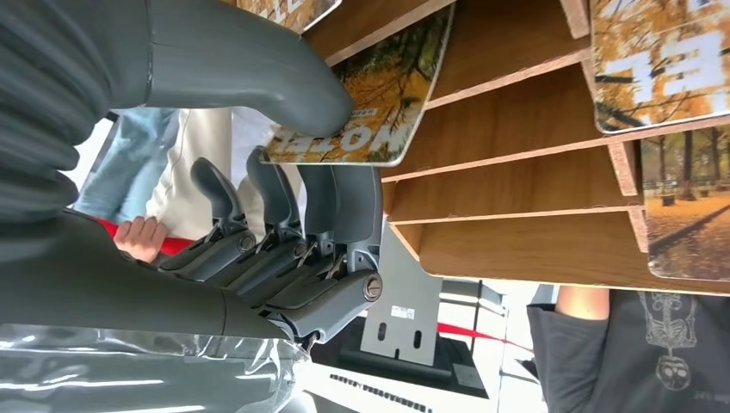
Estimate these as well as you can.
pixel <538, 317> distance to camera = 73.6 cm
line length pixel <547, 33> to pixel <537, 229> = 7.7 cm
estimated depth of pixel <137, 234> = 55.2 cm
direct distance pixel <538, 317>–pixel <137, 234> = 73.4 cm
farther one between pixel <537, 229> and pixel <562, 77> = Pixel <537, 229>
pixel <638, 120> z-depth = 6.8 cm
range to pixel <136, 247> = 54.9 cm
